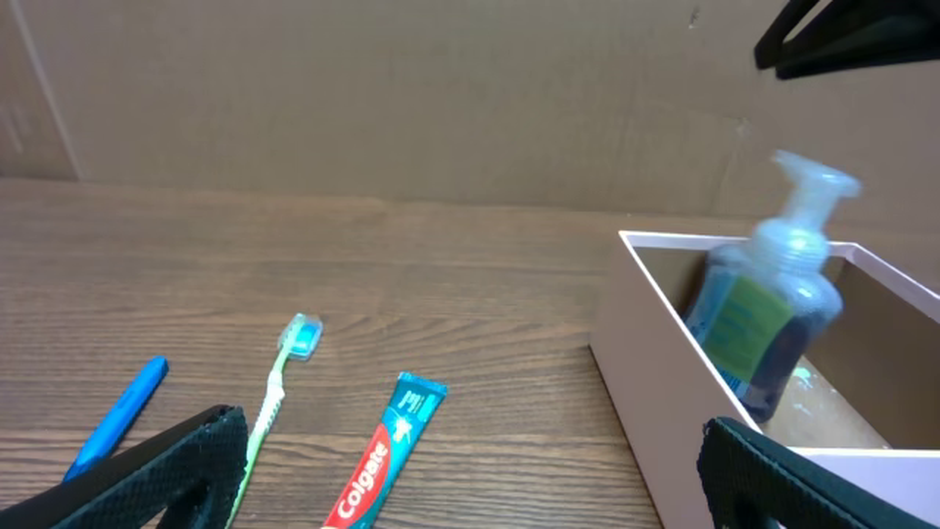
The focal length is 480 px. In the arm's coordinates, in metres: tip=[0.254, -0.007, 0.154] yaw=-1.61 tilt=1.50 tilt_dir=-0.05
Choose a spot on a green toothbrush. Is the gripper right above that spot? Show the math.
Green toothbrush: pixel (298, 340)
Spot straight below the gripper: below the picture
Gap right in the picture ≈ -0.113 m
Gap up in the picture ≈ 0.212 m
Picture right, in the arm's axes = (cos(yaw), sin(yaw)) = (cos(-1.61), sin(-1.61)) = (-0.039, -0.999)
Picture up, in the arm's axes = (-sin(yaw), cos(yaw)) = (0.999, -0.039)
Move = gap right × picture right + gap up × picture up = -0.113 × (-0.039, -0.999) + 0.212 × (0.999, -0.039) = (0.216, 0.105) m
New position = tip + move = (0.254, -0.007) + (0.216, 0.105) = (0.470, 0.098) m
Length of the move = √(0.216² + 0.105²) = 0.240 m
Lined up (within 0.02 m)? 0.240 ≥ 0.02, so no
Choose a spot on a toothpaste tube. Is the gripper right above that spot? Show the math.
Toothpaste tube: pixel (419, 394)
Spot straight below the gripper: below the picture
Gap right in the picture ≈ -0.019 m
Gap up in the picture ≈ 0.164 m
Picture right, in the arm's axes = (cos(yaw), sin(yaw)) = (cos(-1.61), sin(-1.61)) = (-0.039, -0.999)
Picture up, in the arm's axes = (-sin(yaw), cos(yaw)) = (0.999, -0.039)
Move = gap right × picture right + gap up × picture up = -0.019 × (-0.039, -0.999) + 0.164 × (0.999, -0.039) = (0.165, 0.013) m
New position = tip + move = (0.254, -0.007) + (0.165, 0.013) = (0.419, 0.006) m
Length of the move = √(0.165² + 0.013²) = 0.166 m
Lined up (within 0.02 m)? 0.166 ≥ 0.02, so no
